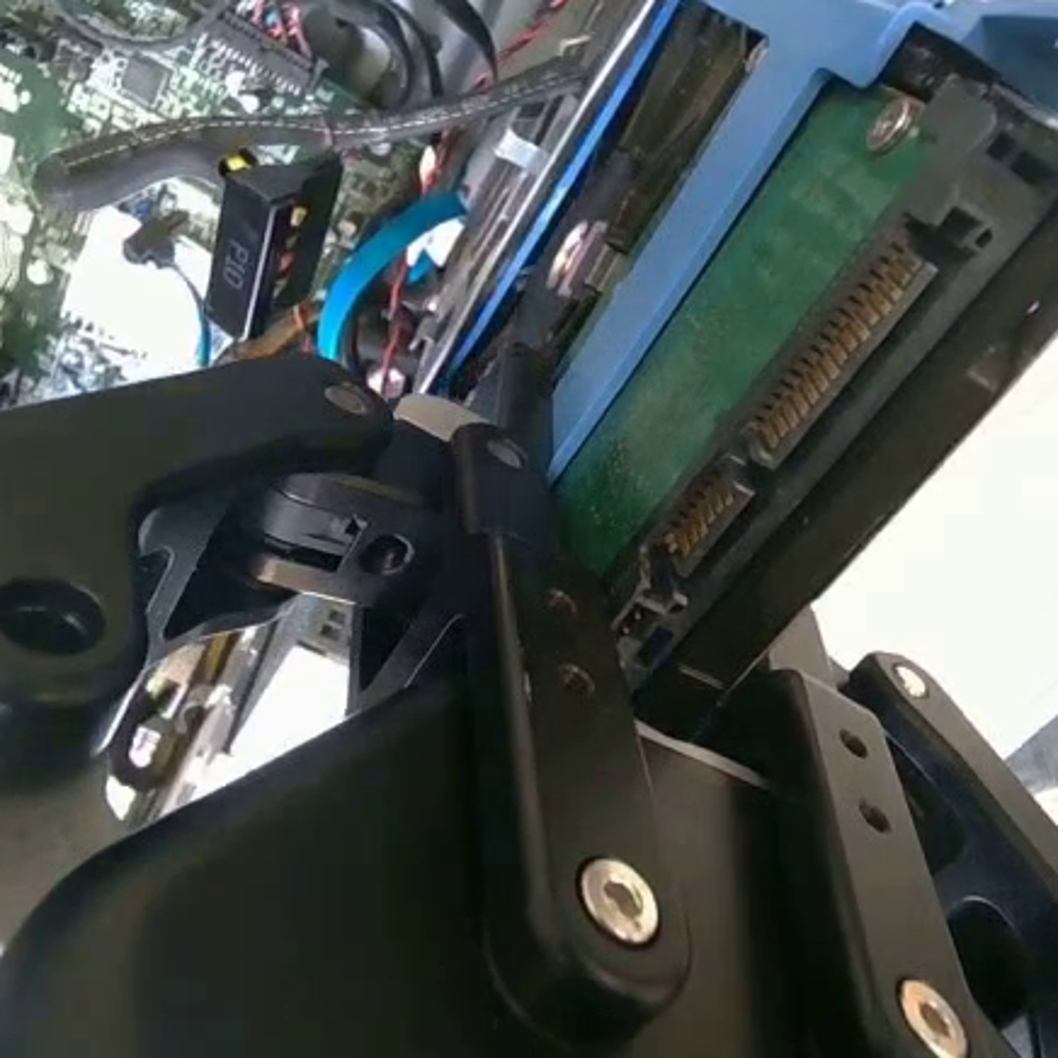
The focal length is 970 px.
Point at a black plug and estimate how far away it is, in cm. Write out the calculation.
Pixel: (277, 222)
Opposite edges: (259, 335), (285, 164)
Size in pixels = √((285 − 259)² + (335 − 164)²) = 173 px
Real size ≈ 2.3 cm
Distance = focal length × real size / size in pixels = 970 × 2.3 / 173 = 12.9 cm
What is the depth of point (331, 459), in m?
0.104
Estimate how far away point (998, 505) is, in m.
0.398
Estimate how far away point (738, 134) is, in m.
0.123
